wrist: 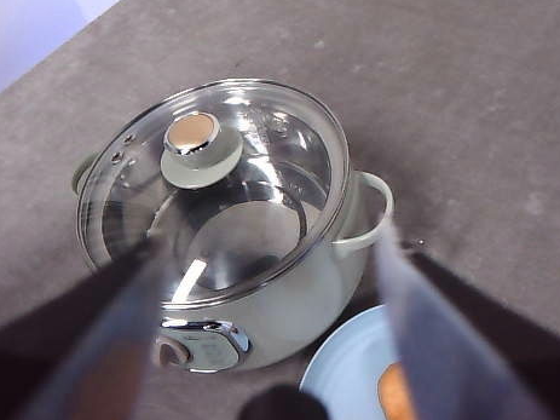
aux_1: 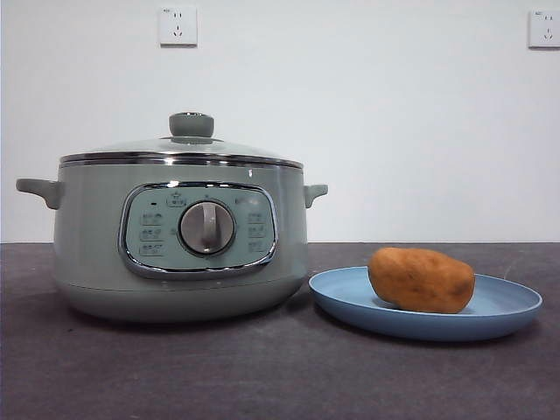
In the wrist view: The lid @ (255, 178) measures 23.4 cm across.
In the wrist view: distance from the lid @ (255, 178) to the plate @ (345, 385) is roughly 21.5 cm
